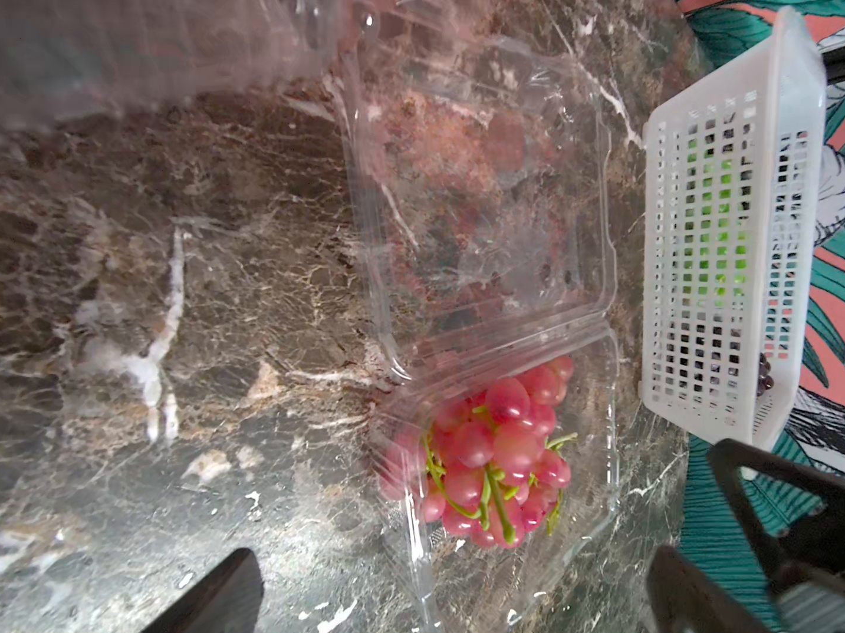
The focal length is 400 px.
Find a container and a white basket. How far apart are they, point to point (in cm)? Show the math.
Container: pixel (477, 141), depth ≈ 23.3 cm
White basket: pixel (733, 141), depth ≈ 30.6 cm
Difference across the image ≈ 20.6 cm
Depth difference = 30.6 - 23.3 = 7.3 cm
Distance = √(difference across the image² + depth difference²) = √(20.6² + 7.3²) = 21.9 cm
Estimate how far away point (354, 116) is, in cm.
18.0
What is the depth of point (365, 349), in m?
0.195
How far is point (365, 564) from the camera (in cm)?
20.7
